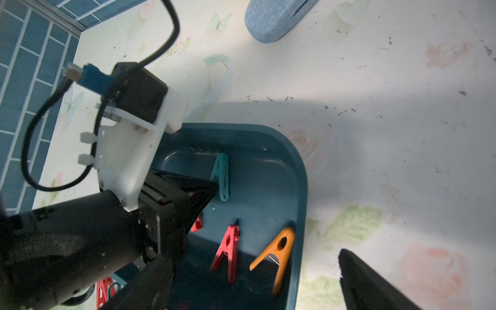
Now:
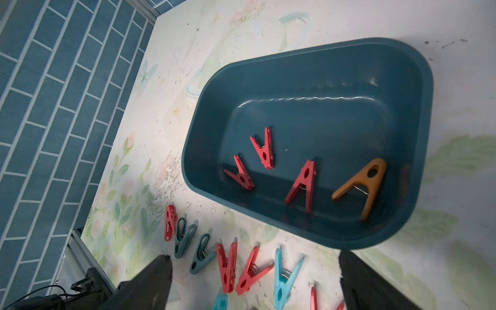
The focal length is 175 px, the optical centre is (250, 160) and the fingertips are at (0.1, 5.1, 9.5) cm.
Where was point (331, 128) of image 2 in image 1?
[250, 189]
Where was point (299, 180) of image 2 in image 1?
[222, 248]
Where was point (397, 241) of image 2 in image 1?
[306, 306]
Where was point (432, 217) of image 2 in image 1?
[332, 284]
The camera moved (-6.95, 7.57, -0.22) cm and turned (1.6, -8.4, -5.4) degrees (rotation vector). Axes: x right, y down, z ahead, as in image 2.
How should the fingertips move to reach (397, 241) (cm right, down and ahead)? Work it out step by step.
Same point in image 1: (306, 306)
Lens distortion: small
Without the rotation = (306, 306) rotated by (-1.6, 8.4, 5.4) degrees = (322, 329)
Disparity in y = 329 - 241 = 88 px
Pixels from centre = 329 - 160 = 169 px
Depth = (focal length * move down - pixels from centre * move ahead) / disparity = (175 * 7.57 - 169 * (-0.22)) / 88 = (1324.75 - (-37.18)) / 88 = 1361.93 / 88 = 15.5 cm
Right of the camera: about 13.1 cm
Down from the camera: about 6.7 cm
Offset = (right, down, depth) - fingertips = (13.1, 6.7, 15.5) - (0.1, 5.1, 9.5) = (13.0, 1.6, 6.0) cm
Between the fingers? no
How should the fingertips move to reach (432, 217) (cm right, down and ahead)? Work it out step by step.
Same point in image 1: (332, 284)
Lens distortion: small
Without the rotation = (332, 284) rotated by (-1.6, 8.4, 5.4) degrees = (354, 311)
Disparity in y = 311 - 217 = 94 px
Pixels from centre = 311 - 160 = 151 px
Depth = (focal length * move down - pixels from centre * move ahead) / disparity = (175 * 7.57 - 151 * (-0.22)) / 94 = (1324.75 - (-33.22)) / 94 = 1357.97 / 94 = 14.4 cm
Right of the camera: about 15.1 cm
Down from the camera: about 4.4 cm
Offset = (right, down, depth) - fingertips = (15.1, 4.4, 14.4) - (0.1, 5.1, 9.5) = (15.0, -0.7, 4.9) cm
Between the fingers? no
